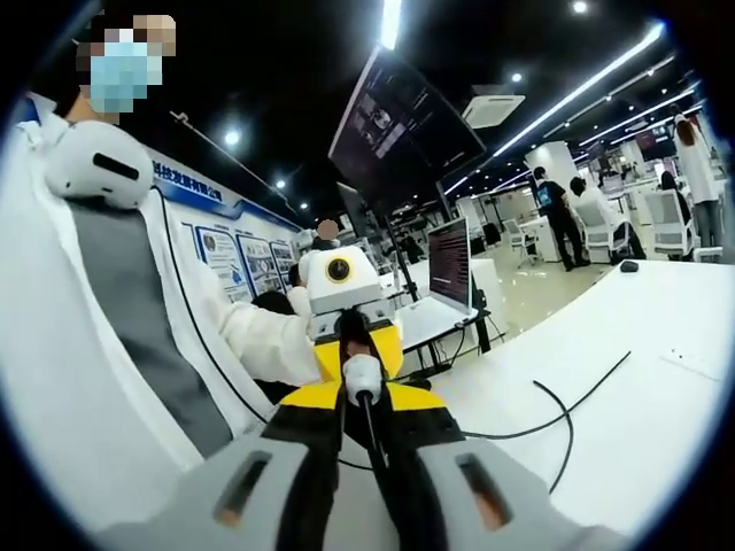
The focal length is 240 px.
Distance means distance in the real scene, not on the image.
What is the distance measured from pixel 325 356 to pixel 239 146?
10.603 ft

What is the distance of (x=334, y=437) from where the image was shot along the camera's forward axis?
0.06m

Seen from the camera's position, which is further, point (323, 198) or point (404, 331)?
point (323, 198)

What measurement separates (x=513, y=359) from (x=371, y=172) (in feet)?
2.42

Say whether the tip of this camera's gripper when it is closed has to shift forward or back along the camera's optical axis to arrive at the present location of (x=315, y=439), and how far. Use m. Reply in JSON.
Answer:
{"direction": "back", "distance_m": 0.062}

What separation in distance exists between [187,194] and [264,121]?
1.22 meters

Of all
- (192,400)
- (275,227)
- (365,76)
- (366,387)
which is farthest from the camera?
(275,227)

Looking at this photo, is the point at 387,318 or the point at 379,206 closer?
the point at 387,318

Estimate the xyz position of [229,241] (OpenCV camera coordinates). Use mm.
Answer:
(-1520, -384, 2326)

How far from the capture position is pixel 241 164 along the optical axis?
2.76 metres

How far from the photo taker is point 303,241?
4.67m

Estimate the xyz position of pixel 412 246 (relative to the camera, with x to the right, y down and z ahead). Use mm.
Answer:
(866, -585, 4572)

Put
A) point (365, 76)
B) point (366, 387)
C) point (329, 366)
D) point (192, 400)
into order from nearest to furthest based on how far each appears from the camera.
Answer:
point (366, 387) → point (329, 366) → point (192, 400) → point (365, 76)

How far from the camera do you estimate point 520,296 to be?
2669 millimetres

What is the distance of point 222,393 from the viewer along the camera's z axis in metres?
0.23

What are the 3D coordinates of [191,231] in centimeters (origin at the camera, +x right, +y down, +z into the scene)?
(-160.9, -41.4, 175.1)

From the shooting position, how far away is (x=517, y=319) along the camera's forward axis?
2.14m

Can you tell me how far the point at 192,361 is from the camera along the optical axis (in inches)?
8.24

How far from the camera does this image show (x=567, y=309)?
0.60 metres

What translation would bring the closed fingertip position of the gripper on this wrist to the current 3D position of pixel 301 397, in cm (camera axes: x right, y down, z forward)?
(-3.1, -1.2, -3.7)

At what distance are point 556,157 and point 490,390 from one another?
6563 mm

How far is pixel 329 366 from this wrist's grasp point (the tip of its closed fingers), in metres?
0.04

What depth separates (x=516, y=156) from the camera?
482.4 centimetres

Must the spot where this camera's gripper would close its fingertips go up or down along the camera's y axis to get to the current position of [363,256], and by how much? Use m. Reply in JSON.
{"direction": "up", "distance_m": 0.083}

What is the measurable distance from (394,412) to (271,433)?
46 mm

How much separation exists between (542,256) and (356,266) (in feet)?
14.73

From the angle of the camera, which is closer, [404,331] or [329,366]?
[329,366]
